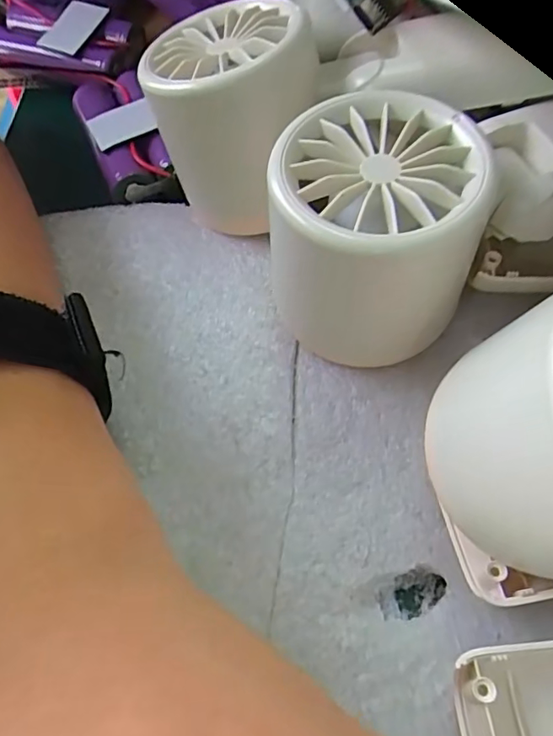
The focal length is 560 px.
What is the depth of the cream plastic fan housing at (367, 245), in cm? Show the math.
Opposite edges: (378, 90), (378, 368)
Actual size ≈ 7.8 cm
Apparent size = 368 - 90 = 278 px
Distance = focal length * actual size / apparent size = 560 * 7.8 / 278 = 15.7 cm
